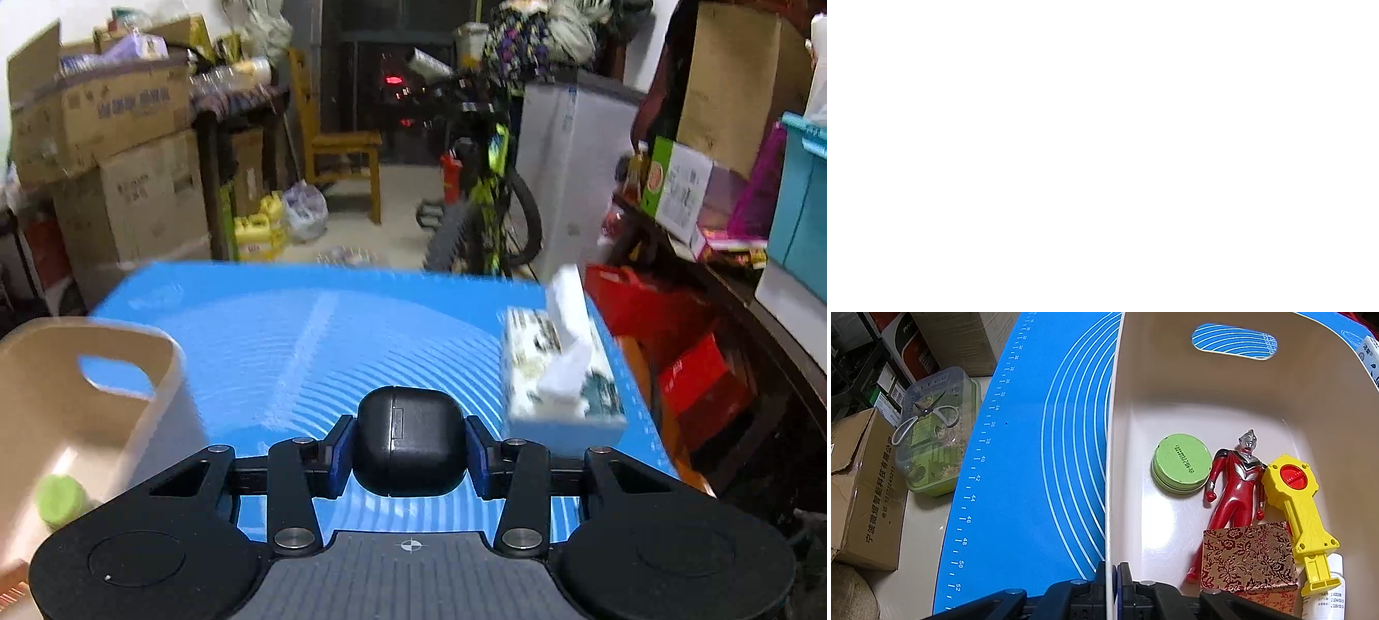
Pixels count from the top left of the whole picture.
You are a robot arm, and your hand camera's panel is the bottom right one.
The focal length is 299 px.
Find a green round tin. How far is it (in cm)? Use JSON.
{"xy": [1180, 466], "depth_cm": 23.2}
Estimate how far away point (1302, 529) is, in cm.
18.2
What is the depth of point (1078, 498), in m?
0.242
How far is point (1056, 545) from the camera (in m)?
0.227
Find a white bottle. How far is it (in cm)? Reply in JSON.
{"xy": [1325, 604], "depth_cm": 17.5}
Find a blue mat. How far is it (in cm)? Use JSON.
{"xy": [1034, 436], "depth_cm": 26.5}
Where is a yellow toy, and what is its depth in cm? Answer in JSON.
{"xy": [1298, 508], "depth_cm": 19.2}
